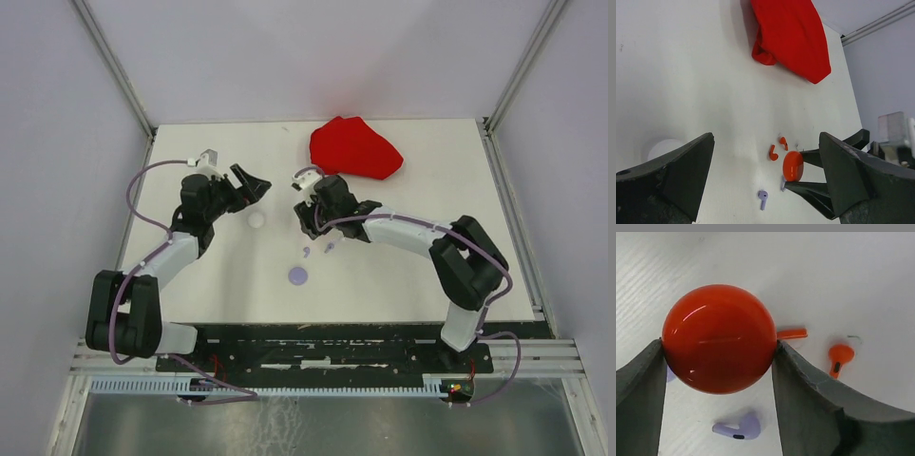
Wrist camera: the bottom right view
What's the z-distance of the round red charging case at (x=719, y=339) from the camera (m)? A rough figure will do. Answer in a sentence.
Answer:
The z-distance from the camera to the round red charging case at (x=719, y=339) is 0.13 metres.
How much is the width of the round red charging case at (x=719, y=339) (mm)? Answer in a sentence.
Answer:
In reality, the round red charging case at (x=719, y=339) is 47 millimetres wide.
